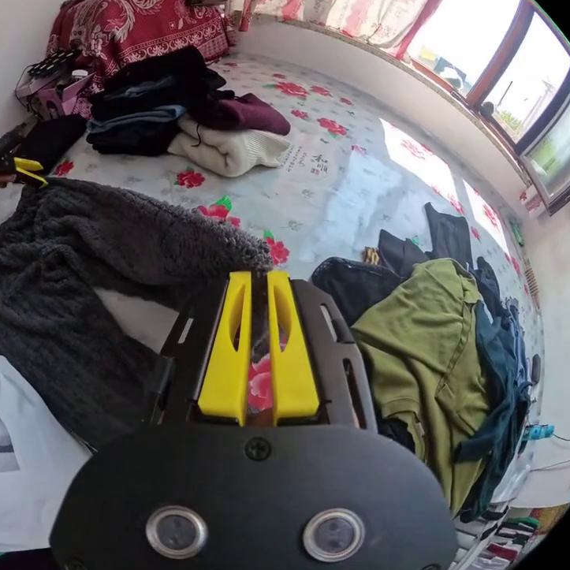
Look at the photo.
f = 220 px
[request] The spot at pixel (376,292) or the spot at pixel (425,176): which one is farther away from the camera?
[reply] spot at pixel (425,176)
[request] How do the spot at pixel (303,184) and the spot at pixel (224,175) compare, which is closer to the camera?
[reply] spot at pixel (224,175)
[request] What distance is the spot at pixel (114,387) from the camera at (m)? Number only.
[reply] 0.371
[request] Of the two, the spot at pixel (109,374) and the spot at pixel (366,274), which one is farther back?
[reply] spot at pixel (366,274)
